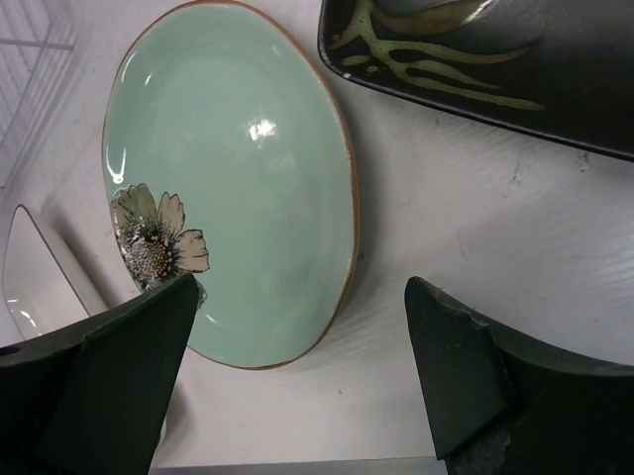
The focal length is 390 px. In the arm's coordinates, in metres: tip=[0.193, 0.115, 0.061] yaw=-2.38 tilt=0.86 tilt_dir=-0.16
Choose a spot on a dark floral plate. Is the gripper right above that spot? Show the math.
Dark floral plate: pixel (542, 68)
Going straight down, the gripper lands at: (344, 266)
Gap right in the image ≈ 0.069 m
Gap up in the image ≈ 0.077 m
Image right, in the arm's axes = (cos(yaw), sin(yaw)) = (cos(-2.38), sin(-2.38)) = (-0.724, -0.690)
Image up, in the arm's axes = (-sin(yaw), cos(yaw)) = (0.690, -0.724)
Move = gap right × image right + gap up × image up = 0.069 × (-0.724, -0.690) + 0.077 × (0.690, -0.724) = (0.003, -0.103) m
New position = tip + move = (0.193, 0.115) + (0.003, -0.103) = (0.196, 0.012) m
Distance to move = √(0.003² + (-0.103)²) = 0.103 m
Lined up (within 0.02 m)? 0.103 ≥ 0.02, so no
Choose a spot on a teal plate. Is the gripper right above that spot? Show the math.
Teal plate: pixel (225, 136)
Going straight down, the gripper lands at: (344, 266)
Gap right in the image ≈ -0.088 m
Gap up in the image ≈ 0.058 m
Image right, in the arm's axes = (cos(yaw), sin(yaw)) = (cos(-2.38), sin(-2.38)) = (-0.724, -0.690)
Image up, in the arm's axes = (-sin(yaw), cos(yaw)) = (0.690, -0.724)
Move = gap right × image right + gap up × image up = -0.088 × (-0.724, -0.690) + 0.058 × (0.690, -0.724) = (0.104, 0.019) m
New position = tip + move = (0.193, 0.115) + (0.104, 0.019) = (0.297, 0.134) m
Distance to move = √(0.104² + 0.019²) = 0.106 m
Lined up (within 0.02 m)? 0.106 ≥ 0.02, so no
